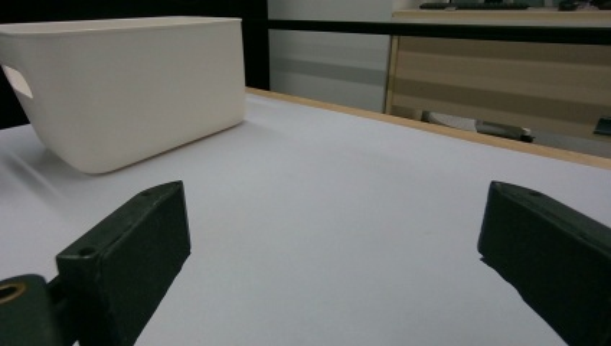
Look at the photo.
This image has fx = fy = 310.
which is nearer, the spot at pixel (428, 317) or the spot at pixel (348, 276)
spot at pixel (428, 317)

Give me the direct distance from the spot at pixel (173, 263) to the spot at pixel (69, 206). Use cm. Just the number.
28.1

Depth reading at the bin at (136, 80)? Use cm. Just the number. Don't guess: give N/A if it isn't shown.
33.2

